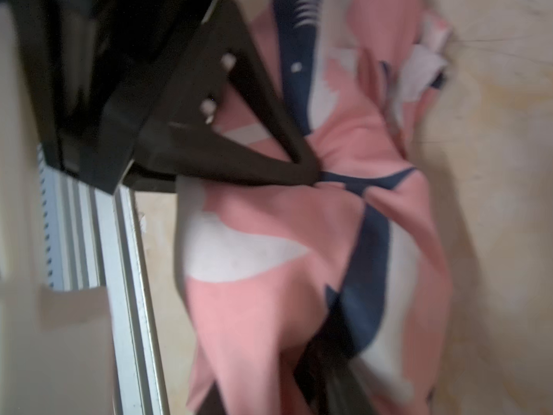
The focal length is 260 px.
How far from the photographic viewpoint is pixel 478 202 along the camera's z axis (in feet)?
0.46

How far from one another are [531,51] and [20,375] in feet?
0.77

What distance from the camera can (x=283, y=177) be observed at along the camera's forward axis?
0.11 metres

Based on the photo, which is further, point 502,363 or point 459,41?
point 459,41

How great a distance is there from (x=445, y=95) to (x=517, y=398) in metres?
0.15

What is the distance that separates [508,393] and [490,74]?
0.15m

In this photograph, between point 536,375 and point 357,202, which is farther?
point 536,375

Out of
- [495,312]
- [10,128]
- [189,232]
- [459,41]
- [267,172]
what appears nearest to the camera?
[10,128]

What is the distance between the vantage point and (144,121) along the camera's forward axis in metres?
0.08

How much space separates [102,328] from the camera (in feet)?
0.21

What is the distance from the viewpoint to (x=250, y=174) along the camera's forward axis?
0.10 meters

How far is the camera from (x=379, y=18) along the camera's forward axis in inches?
5.17

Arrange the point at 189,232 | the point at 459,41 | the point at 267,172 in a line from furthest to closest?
1. the point at 459,41
2. the point at 267,172
3. the point at 189,232

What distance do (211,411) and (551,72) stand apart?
8.20 inches

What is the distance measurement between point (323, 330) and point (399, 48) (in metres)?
0.14

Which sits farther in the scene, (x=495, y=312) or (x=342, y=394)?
(x=495, y=312)

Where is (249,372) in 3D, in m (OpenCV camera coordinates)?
(-0.007, 0.038, 0.064)

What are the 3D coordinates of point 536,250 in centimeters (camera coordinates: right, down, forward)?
(13.0, 2.0, 12.8)

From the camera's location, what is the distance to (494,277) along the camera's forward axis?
132mm

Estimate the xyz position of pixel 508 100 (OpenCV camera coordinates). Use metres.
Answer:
(0.125, -0.054, 0.141)

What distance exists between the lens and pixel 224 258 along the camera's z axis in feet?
0.26

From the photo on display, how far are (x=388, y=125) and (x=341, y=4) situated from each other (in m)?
0.06

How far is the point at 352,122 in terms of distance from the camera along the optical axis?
12.1cm
